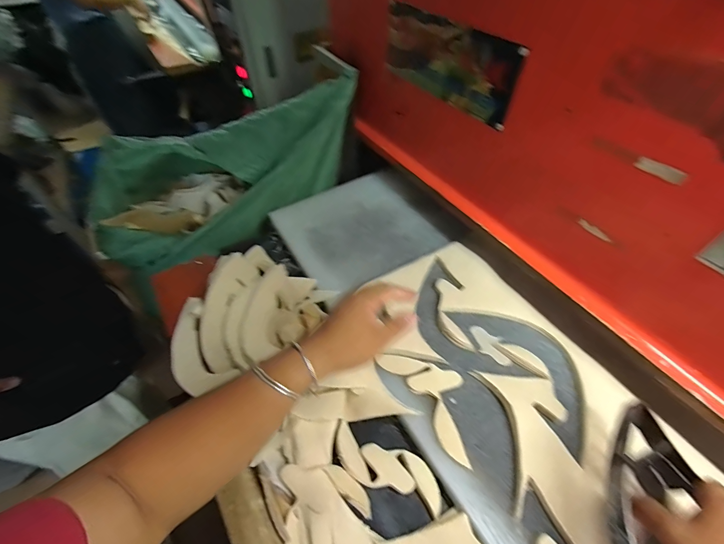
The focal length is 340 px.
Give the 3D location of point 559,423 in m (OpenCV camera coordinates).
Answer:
(0.259, 0.198, 0.440)

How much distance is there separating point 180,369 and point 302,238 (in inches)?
12.45

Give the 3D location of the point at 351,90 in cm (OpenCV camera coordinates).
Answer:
(-2.0, -36.3, 67.4)

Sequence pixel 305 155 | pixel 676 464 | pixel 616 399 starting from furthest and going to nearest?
pixel 305 155
pixel 616 399
pixel 676 464

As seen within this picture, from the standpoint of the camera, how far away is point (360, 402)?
18.13 inches

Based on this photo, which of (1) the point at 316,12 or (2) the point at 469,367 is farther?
(1) the point at 316,12

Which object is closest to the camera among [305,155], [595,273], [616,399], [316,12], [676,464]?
[676,464]

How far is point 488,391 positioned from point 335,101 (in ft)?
1.968

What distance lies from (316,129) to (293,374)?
539 millimetres

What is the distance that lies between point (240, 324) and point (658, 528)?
0.510 m

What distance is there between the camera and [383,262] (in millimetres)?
642

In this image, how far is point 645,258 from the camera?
0.555 meters

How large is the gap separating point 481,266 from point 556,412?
0.243 m

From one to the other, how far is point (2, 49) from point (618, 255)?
217.2cm

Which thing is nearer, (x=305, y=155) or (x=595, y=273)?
(x=595, y=273)

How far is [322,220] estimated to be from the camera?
0.688 metres

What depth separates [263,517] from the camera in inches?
14.64

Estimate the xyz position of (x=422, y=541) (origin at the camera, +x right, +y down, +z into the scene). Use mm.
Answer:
(67, 297, 371)

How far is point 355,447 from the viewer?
0.445 metres

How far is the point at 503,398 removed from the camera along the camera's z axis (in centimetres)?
45.4

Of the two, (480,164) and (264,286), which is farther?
(480,164)

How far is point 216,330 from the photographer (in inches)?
19.73

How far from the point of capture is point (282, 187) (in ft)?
2.423
